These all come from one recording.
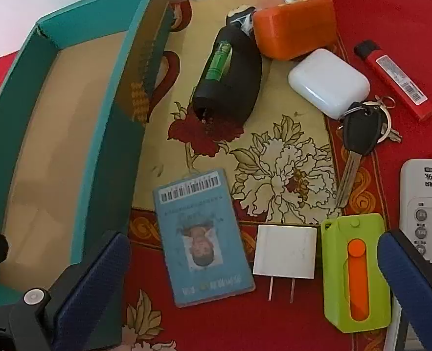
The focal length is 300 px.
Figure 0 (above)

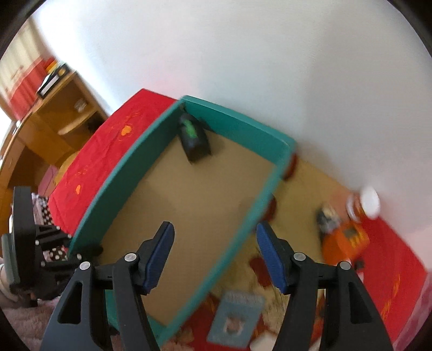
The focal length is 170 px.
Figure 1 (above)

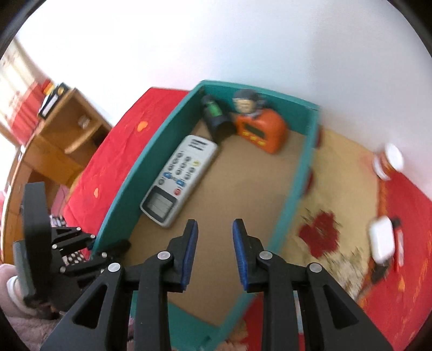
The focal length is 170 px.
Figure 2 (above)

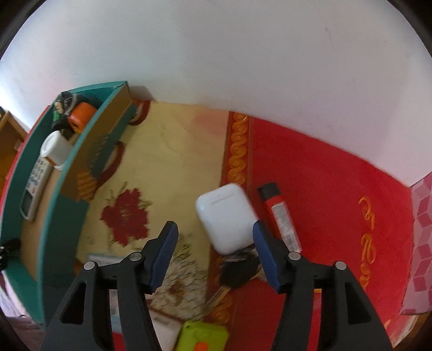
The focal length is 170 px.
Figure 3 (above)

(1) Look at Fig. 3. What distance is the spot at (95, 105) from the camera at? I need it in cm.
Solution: 18.1 cm
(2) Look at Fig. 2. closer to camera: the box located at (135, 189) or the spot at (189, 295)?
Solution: The spot at (189, 295)
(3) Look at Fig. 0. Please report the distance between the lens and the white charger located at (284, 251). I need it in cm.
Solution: 16.4 cm
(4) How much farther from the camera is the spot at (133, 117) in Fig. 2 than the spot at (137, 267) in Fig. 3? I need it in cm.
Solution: 27.1 cm
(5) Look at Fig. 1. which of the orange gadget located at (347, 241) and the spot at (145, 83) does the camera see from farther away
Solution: The spot at (145, 83)
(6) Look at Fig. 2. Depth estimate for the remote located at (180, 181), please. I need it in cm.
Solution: 22.0 cm
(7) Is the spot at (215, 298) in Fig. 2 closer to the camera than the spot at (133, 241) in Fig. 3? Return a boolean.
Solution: False
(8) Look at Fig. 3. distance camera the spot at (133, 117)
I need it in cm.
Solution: 19.9 cm
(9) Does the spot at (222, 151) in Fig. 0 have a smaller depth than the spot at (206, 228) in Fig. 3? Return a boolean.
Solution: False
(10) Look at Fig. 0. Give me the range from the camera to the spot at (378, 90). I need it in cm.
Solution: 19.6 cm
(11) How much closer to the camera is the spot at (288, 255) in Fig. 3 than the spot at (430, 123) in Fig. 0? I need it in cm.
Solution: 10.0 cm
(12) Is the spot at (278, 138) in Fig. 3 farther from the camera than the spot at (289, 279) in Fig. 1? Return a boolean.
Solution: True
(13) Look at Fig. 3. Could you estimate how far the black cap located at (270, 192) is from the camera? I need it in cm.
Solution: 15.0 cm
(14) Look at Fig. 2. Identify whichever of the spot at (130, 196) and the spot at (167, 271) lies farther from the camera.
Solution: The spot at (130, 196)
